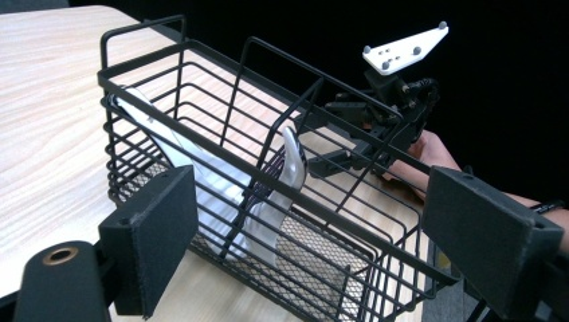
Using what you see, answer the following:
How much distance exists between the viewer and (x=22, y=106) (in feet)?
0.916

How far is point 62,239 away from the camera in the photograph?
0.206 meters

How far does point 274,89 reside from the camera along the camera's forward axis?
0.201 metres

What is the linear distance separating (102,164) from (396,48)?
296 millimetres

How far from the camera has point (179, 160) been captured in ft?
0.575

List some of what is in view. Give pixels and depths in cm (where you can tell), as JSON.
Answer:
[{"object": "white spoons", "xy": [279, 197], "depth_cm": 14.4}, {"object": "basket", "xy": [203, 81]}]

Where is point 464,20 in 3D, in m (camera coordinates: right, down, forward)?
(0.476, -0.371, 0.761)

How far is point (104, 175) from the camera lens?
10.00 inches

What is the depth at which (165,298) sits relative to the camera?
201mm

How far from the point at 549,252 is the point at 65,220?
0.888 ft

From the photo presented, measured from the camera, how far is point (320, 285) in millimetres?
237

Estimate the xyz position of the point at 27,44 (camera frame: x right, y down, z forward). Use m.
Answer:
(-0.308, -0.140, 0.347)

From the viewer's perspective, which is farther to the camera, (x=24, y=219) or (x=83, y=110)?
(x=83, y=110)

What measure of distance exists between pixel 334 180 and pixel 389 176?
0.230 feet

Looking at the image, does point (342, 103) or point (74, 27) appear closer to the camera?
point (342, 103)

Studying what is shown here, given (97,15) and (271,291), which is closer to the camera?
(271,291)

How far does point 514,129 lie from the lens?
83.4cm

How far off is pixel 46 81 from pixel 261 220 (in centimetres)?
31.6
